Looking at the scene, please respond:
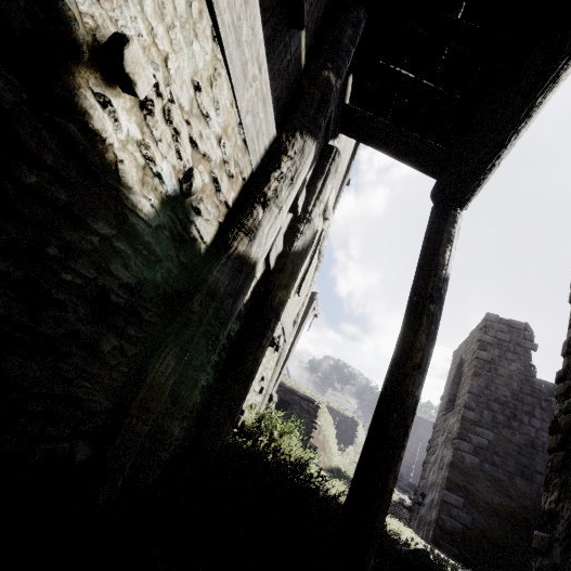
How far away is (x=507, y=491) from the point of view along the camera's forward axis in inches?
548

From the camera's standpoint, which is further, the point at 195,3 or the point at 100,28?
the point at 195,3

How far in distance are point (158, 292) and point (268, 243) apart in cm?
106

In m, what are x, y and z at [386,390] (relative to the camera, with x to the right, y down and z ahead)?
(1.19, 1.25, 4.20)

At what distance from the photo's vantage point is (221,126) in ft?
7.01

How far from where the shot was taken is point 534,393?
50.7ft

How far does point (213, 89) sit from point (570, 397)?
10.2 m

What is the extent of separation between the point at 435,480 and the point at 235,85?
18.5m

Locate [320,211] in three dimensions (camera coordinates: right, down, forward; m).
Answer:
(0.51, -1.10, 5.26)

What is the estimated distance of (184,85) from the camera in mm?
1719

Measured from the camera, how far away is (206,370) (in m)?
2.55

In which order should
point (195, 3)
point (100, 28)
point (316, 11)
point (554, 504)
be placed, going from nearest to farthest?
point (100, 28) → point (195, 3) → point (316, 11) → point (554, 504)

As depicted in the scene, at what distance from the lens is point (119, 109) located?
1402mm

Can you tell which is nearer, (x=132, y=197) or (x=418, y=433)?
(x=132, y=197)

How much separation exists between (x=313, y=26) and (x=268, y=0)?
1163 mm

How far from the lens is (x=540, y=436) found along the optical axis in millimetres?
14688

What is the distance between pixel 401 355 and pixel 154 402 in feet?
10.1

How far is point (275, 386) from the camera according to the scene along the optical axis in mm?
10406

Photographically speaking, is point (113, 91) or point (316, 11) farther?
point (316, 11)

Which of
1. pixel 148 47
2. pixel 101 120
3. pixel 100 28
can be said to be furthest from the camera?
pixel 148 47

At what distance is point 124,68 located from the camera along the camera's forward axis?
1.25 m

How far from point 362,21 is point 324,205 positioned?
2248 mm

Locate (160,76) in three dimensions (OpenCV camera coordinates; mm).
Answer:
(-569, -951, 1554)
